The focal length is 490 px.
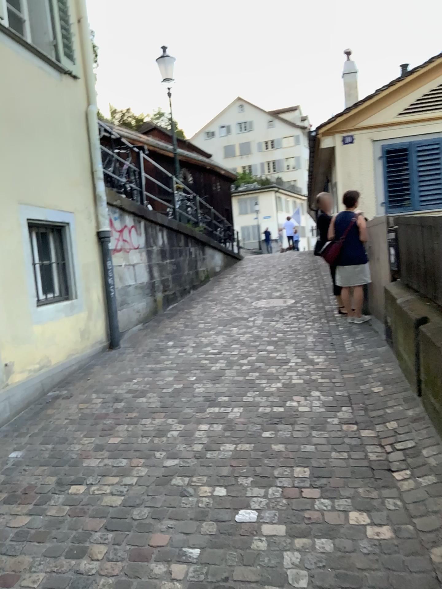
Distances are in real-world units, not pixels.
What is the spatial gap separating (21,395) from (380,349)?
3.32 metres

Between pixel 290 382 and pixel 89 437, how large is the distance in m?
1.73

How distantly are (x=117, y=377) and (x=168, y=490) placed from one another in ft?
7.33

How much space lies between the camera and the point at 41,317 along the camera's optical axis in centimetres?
447

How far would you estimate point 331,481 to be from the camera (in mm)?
2590

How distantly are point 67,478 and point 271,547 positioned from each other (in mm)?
1329

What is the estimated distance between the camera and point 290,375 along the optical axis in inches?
173

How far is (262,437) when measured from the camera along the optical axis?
10.5 feet

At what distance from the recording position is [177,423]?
3508 millimetres

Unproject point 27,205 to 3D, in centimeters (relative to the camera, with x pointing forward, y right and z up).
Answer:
(443, -174, 75)

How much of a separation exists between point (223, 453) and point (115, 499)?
2.37 feet

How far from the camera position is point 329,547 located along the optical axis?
207 centimetres

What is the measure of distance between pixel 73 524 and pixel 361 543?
134 centimetres

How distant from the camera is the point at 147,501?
253cm

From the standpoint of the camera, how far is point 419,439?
2.86 metres

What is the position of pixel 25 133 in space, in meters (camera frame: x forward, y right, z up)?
(4.49, -1.79, 1.42)

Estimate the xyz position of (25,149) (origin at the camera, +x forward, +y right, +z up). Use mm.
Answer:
(4457, -1776, 1264)

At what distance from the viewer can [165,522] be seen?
2.34 meters
